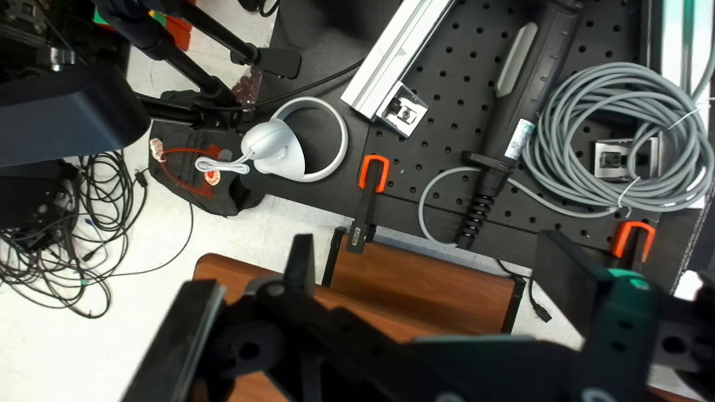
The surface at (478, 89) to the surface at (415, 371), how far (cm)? 43 centimeters
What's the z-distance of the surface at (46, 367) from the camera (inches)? 59 inches
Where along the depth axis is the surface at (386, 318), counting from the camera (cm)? 44 centimeters
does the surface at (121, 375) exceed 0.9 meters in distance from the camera yes
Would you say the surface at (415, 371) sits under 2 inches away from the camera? no
